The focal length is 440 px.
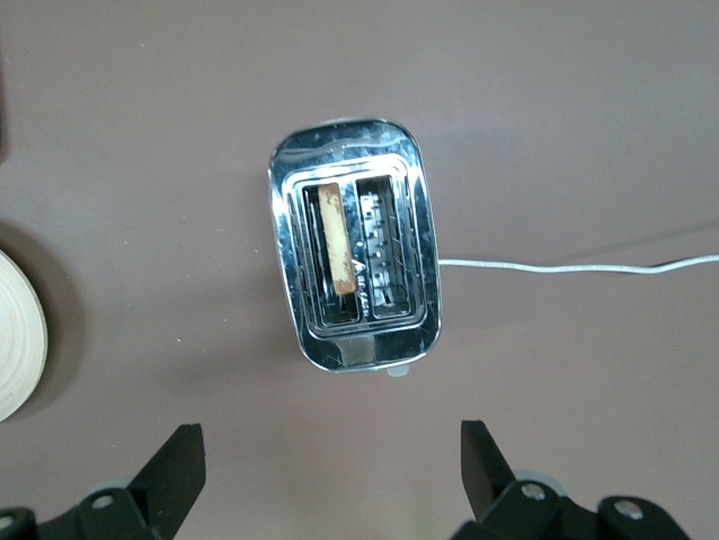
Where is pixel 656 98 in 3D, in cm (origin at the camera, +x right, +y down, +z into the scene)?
(39.2, -22.6, 56.8)

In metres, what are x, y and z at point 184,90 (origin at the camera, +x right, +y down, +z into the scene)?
(-0.230, -0.235, 0.571)

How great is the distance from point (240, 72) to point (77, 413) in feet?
1.768

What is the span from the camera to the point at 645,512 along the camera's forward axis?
92mm

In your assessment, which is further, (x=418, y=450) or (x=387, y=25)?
(x=418, y=450)

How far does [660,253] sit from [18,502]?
1.003m

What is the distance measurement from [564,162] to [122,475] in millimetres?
777

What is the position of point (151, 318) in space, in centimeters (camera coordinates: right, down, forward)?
(-29.4, 6.9, 61.5)

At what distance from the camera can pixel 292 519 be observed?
25.84 inches

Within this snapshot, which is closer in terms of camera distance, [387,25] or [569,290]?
[387,25]

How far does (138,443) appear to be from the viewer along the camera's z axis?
641 millimetres

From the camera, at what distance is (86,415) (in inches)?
25.04

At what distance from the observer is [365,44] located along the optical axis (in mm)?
561

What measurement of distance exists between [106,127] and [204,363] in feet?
1.135

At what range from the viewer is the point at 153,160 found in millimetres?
584

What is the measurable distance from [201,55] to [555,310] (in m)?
0.588

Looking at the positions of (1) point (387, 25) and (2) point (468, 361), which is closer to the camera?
(1) point (387, 25)

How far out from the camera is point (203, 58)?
565 mm

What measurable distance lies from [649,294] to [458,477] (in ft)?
1.250

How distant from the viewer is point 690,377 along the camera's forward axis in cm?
62.2

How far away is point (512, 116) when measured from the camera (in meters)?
0.573
